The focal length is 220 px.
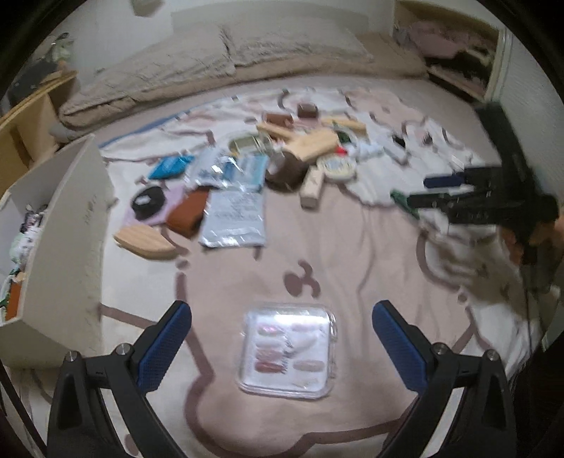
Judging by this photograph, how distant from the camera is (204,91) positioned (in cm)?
60.5

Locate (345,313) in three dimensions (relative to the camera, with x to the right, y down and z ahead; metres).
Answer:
(0.057, 0.062, 0.176)

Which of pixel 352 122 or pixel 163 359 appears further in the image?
pixel 352 122

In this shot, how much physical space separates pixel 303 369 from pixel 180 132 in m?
0.450

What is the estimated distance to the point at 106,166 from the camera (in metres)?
0.317

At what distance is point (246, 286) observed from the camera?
0.194 meters

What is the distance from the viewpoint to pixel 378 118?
0.396 metres

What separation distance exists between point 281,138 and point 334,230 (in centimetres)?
19.5

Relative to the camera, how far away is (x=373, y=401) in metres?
0.129

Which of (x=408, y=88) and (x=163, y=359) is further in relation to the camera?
(x=408, y=88)

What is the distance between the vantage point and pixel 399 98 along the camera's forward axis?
474 mm

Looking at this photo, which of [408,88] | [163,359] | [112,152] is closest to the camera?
[163,359]

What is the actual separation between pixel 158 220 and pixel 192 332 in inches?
5.92

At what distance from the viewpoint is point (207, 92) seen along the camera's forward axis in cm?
60.5

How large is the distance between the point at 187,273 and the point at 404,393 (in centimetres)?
23.2

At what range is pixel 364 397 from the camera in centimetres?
13.3

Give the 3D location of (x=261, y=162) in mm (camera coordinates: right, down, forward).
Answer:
(-25, -106, 276)
